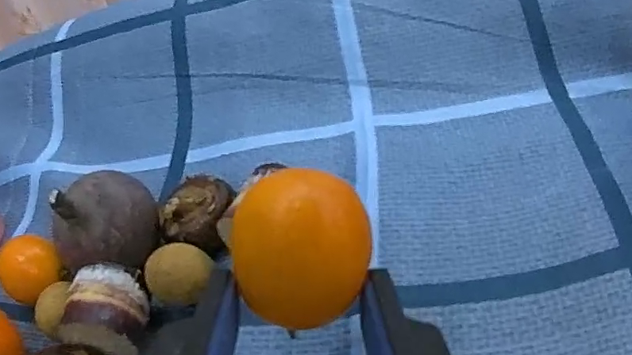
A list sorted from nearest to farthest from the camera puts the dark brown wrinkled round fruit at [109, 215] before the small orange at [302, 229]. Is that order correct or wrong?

Wrong.

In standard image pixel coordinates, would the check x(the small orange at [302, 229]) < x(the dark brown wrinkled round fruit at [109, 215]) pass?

No.

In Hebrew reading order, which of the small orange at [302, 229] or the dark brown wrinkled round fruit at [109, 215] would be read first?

The small orange.

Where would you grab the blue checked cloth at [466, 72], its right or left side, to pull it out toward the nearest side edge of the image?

Right.

